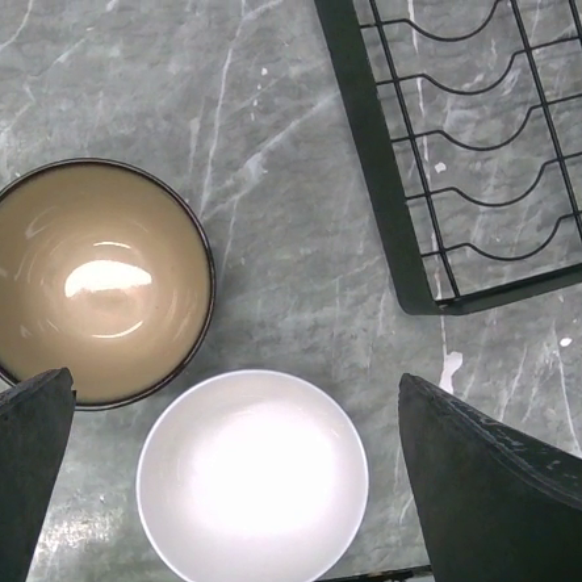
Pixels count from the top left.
With respect to the image's vertical axis, is the white bowl located at (252, 482) displaced down or up from the brown bowl located at (84, 280)?
Answer:
Down
Would the white bowl located at (252, 482) be too wide to fit between fingers spread 20 centimetres apart?
Answer:
No
To reach the brown bowl located at (84, 280), which way would the white bowl located at (252, 482) need to slide across the image, right or left?
Answer:
Left
